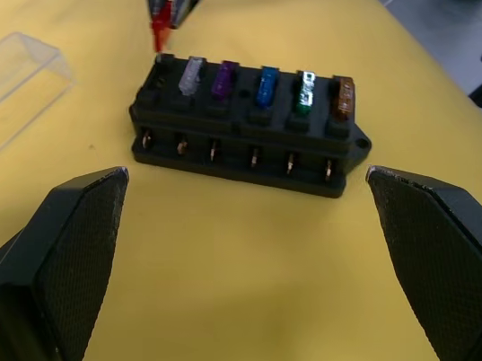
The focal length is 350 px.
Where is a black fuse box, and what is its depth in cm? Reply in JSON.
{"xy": [234, 139], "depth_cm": 15.2}
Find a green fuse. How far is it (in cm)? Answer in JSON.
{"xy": [304, 103], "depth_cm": 14.4}
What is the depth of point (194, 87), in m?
0.16
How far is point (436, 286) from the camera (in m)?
0.07
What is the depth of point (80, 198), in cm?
7.3
